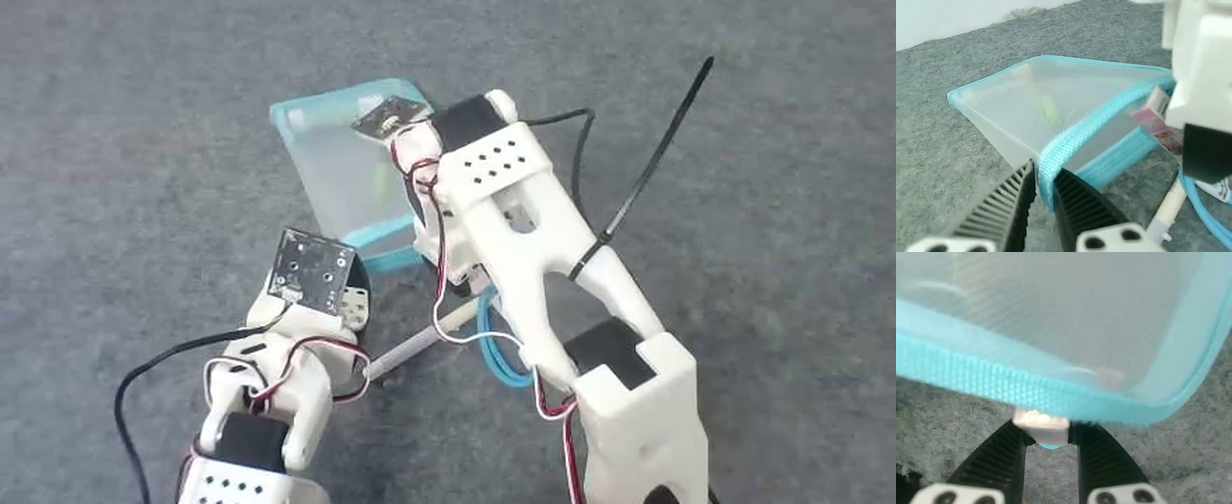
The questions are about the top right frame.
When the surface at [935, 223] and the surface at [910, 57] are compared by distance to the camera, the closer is the surface at [935, 223].
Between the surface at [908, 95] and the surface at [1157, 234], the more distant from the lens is the surface at [908, 95].
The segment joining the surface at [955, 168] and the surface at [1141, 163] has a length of 175 millimeters.
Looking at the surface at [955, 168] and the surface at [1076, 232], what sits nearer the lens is the surface at [1076, 232].
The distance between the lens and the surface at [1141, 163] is 208 millimeters.
